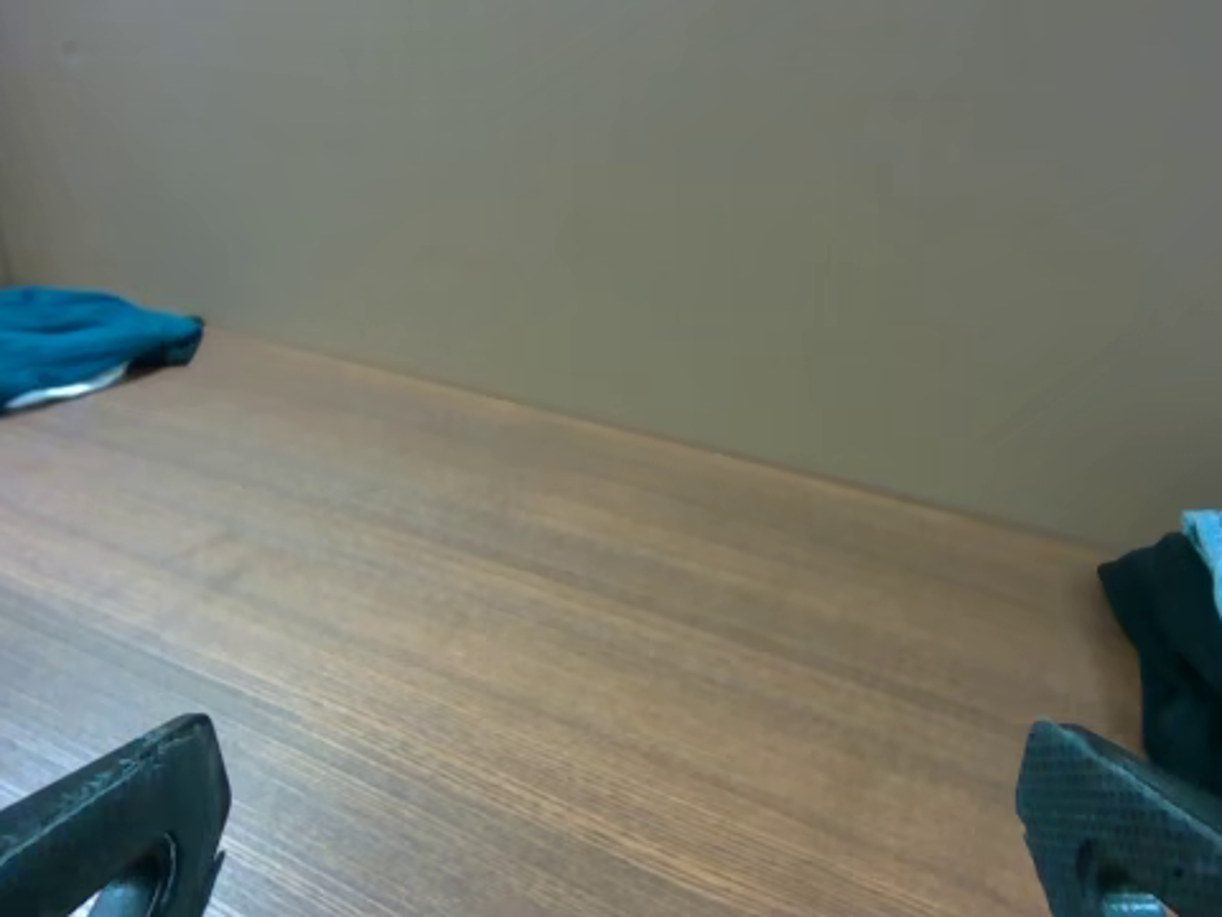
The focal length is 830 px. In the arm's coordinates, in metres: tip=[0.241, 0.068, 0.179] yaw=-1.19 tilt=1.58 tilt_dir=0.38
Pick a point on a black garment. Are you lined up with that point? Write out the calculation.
Black garment: pixel (1213, 737)
Going straight down, the gripper lands: below the picture
Offset right in the picture: about 0.272 m
Offset up in the picture: about 0.210 m
Picture right, in the arm's axes = (cos(yaw), sin(yaw)) = (cos(-1.19), sin(-1.19)) = (0.372, -0.928)
Picture up, in the arm's axes = (-sin(yaw), cos(yaw)) = (0.928, 0.372)
Move = offset right * picture right + offset up * picture up = 0.272 * (0.372, -0.928) + 0.210 * (0.928, 0.372) = (0.296, -0.174) m
Target = tip + move = (0.241, 0.068) + (0.296, -0.174) = (0.537, -0.106) m
Length of the move = sqrt(0.296^2 + (-0.174)^2) = 0.343 m
Lined up (within 0.02 m)? 0.343 >= 0.02, so no
